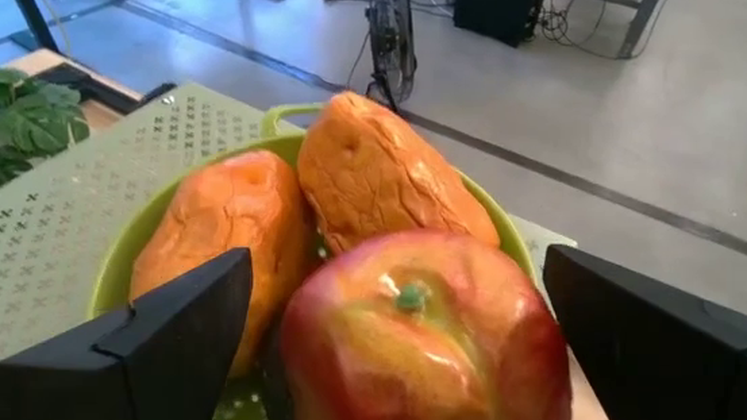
gripper tip distance to the red apple located at column 424, row 335 = 1.1 inches
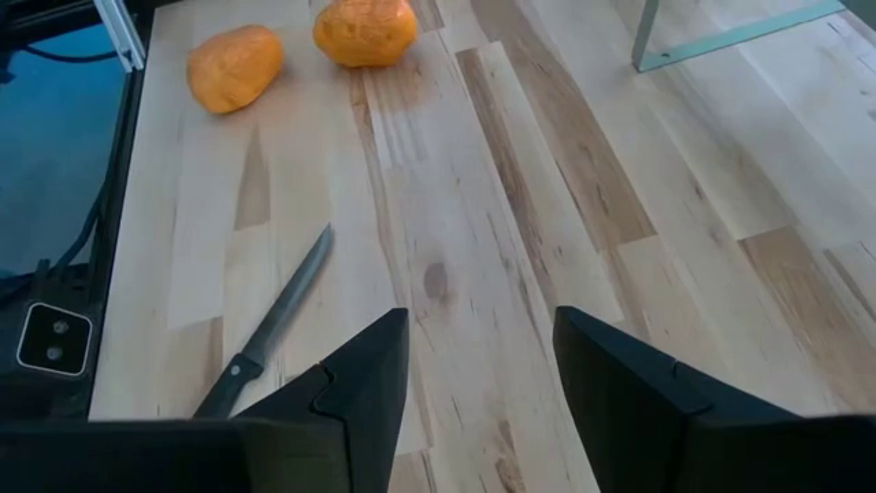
gripper tip distance to the black-handled knife located at column 267, row 329 = 9.3 inches
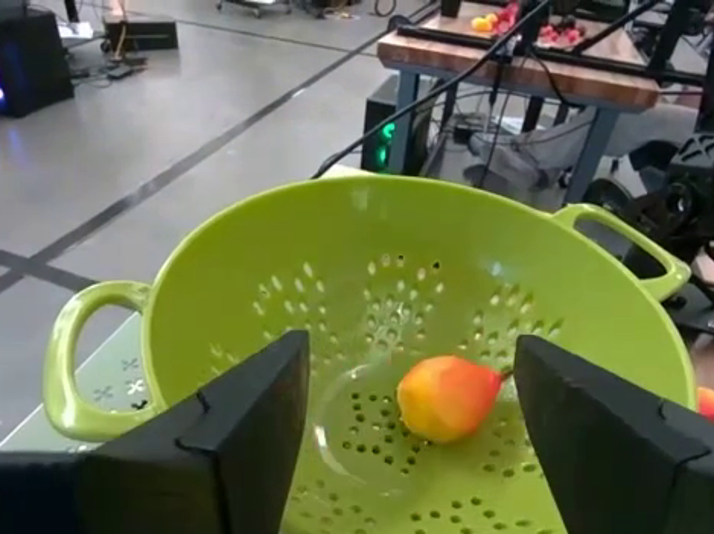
gripper tip distance to the green colander located at column 261, row 289 = 3.6 inches
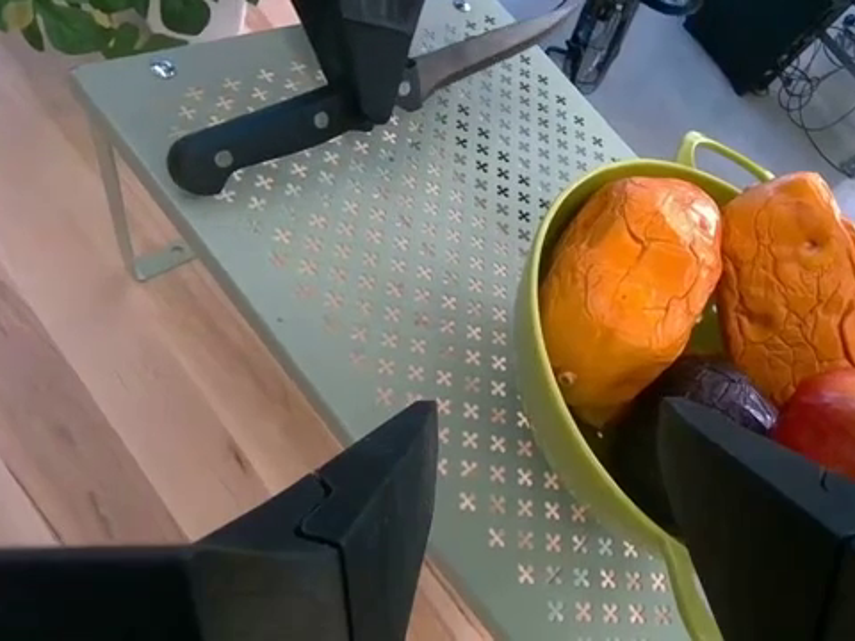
gripper tip distance to the bowl located at column 585, row 467 = 2.0 inches
